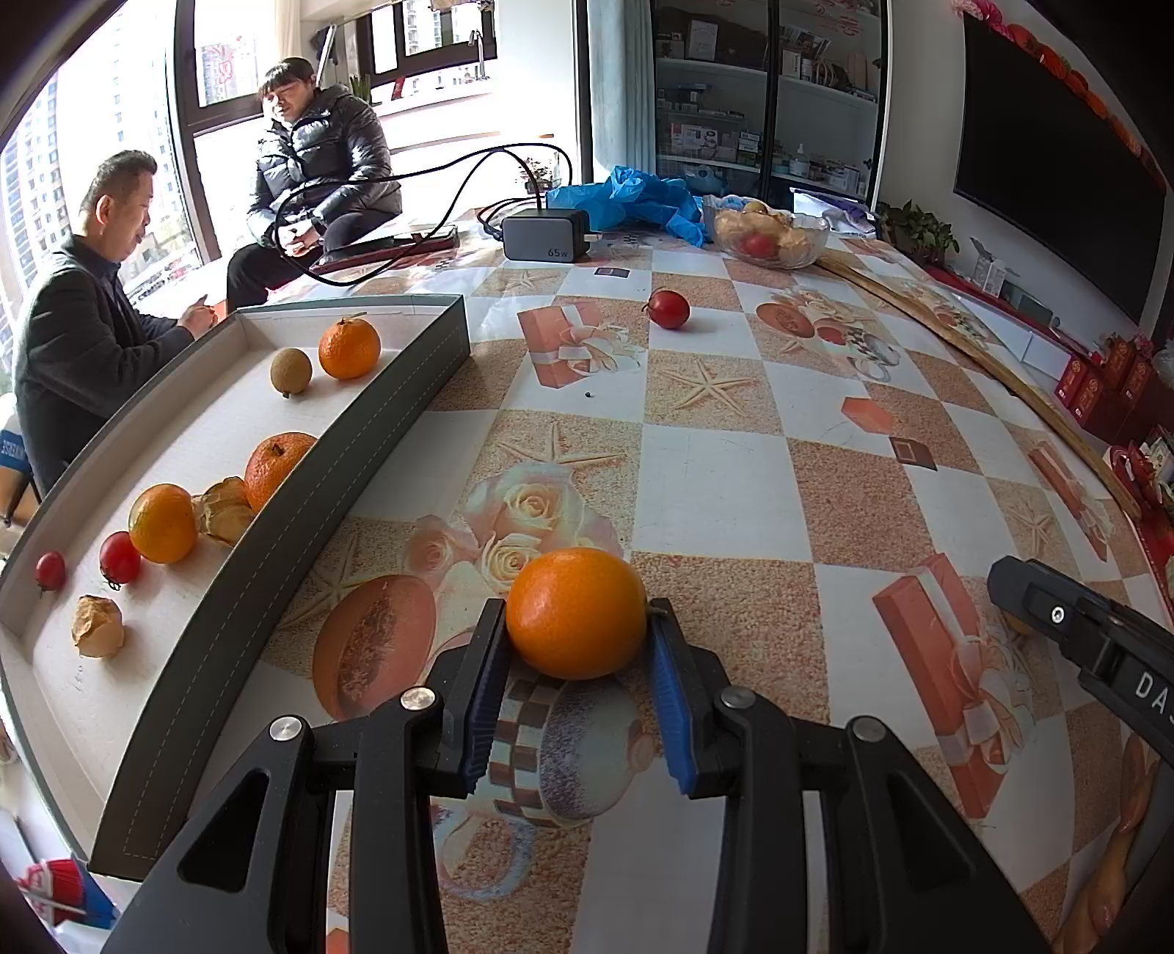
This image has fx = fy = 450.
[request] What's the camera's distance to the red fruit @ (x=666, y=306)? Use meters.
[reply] roughly 0.237 m
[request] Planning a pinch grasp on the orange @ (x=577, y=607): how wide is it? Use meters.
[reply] roughly 0.033 m
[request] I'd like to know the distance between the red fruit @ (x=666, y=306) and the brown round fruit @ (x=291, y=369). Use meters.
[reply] roughly 0.212 m
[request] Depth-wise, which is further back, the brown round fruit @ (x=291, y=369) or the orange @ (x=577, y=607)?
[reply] the brown round fruit
